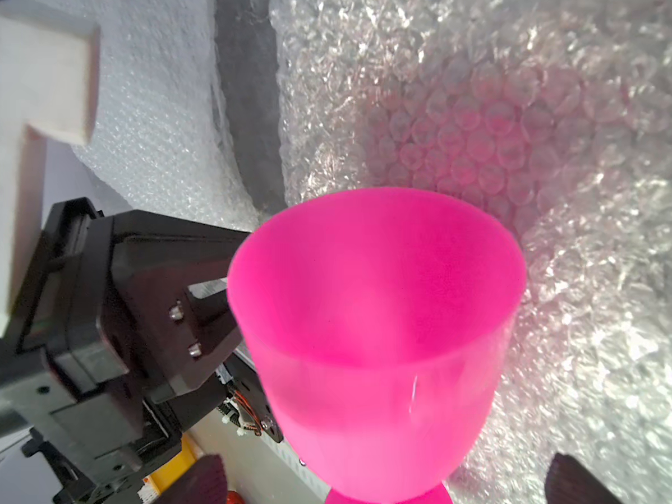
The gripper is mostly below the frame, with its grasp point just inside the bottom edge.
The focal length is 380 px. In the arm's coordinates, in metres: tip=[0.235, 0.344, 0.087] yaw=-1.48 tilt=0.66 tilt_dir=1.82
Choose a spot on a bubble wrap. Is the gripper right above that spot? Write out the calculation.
Bubble wrap: at (662, 98)
Spot straight below the gripper: (503, 319)
Offset right in the picture: about 0.026 m
Offset up in the picture: about 0.077 m
Picture right, in the arm's axes = (cos(yaw), sin(yaw)) = (cos(-1.48), sin(-1.48)) = (0.091, -0.996)
Picture up, in the arm's axes = (-sin(yaw), cos(yaw)) = (0.996, 0.091)
Move = offset right * picture right + offset up * picture up = 0.026 * (0.091, -0.996) + 0.077 * (0.996, 0.091) = (0.079, -0.019) m
New position = tip + move = (0.235, 0.344) + (0.079, -0.019) = (0.314, 0.325) m
Length of the move = sqrt(0.079^2 + (-0.019)^2) = 0.081 m
Lined up (within 0.02 m)? 0.081 >= 0.02, so no
